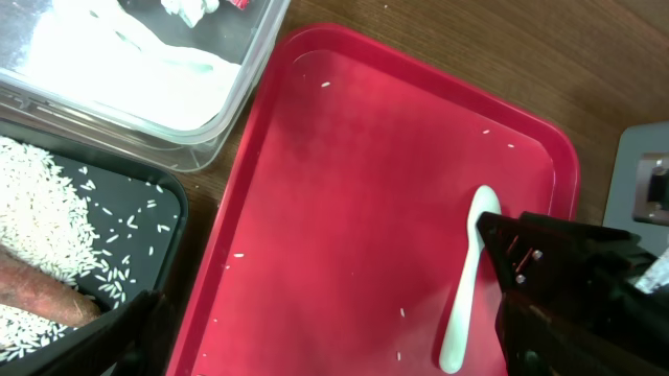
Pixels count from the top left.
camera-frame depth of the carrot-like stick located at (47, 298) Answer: 193 mm
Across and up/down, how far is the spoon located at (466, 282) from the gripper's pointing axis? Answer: right: 114 mm, down: 129 mm
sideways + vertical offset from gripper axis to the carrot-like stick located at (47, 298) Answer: left: 165 mm, down: 69 mm
